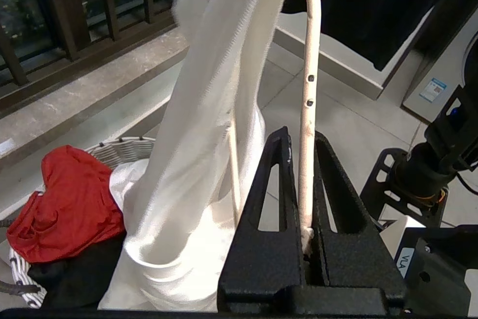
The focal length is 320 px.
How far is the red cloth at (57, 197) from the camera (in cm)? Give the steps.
Actual span ≈ 19.3 cm
Endpoints: (47, 154), (72, 256)
Apparent span = √((72 − 47)² + (256 − 154)²) = 105 px
Depth = focal length × actual span / apparent span = 320 × 19.3 / 105 = 58.8 cm
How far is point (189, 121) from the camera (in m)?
0.166
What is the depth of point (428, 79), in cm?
136.2
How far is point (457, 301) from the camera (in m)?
0.237
